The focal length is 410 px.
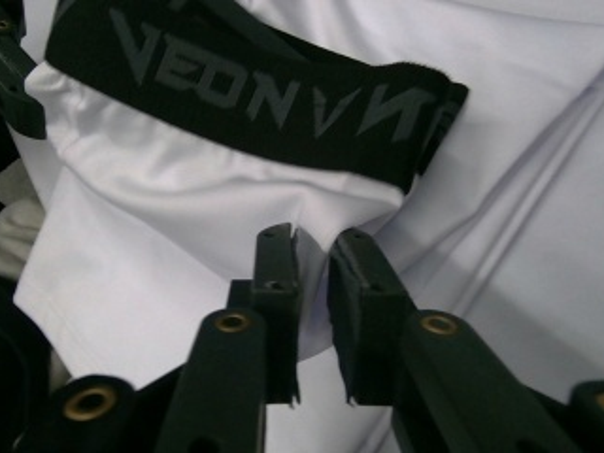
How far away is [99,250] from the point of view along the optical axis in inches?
7.24

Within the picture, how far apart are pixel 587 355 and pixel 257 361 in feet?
0.302

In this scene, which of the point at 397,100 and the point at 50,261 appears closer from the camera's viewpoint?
the point at 397,100

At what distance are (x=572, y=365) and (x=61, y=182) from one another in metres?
0.235

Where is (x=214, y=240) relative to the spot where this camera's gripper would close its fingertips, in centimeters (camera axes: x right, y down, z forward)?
(-2.7, -0.4, 1.2)

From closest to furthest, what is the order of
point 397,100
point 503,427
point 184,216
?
point 503,427 → point 397,100 → point 184,216

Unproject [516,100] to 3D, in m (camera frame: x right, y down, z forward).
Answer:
(0.070, -0.041, 0.139)

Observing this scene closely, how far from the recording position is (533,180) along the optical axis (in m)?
0.127

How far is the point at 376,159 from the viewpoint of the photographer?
0.344 ft

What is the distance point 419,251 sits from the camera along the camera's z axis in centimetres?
13.0

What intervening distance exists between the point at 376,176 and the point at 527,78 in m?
0.075

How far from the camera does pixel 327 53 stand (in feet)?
0.564

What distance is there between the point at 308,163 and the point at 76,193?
0.503ft

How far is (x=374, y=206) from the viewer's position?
0.347ft

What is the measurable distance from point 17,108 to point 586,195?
200mm

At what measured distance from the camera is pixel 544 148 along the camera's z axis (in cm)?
13.0

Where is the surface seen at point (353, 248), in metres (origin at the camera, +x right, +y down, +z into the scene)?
(0.011, 0.005, 0.091)

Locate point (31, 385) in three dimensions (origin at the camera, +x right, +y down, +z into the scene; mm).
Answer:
(-168, 99, 239)

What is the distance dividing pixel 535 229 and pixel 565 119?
3.7 cm

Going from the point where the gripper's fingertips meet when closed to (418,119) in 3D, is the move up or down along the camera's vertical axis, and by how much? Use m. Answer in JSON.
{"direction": "up", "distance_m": 0.034}

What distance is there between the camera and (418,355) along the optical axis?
0.063 meters

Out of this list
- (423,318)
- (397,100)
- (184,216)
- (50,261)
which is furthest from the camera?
(50,261)

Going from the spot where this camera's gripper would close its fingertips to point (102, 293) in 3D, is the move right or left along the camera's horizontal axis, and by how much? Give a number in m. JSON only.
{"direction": "left", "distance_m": 0.088}

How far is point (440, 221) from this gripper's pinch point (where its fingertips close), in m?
0.049

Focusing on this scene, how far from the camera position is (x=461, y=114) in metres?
0.144

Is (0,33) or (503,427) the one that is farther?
(0,33)

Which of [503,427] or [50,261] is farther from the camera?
[50,261]
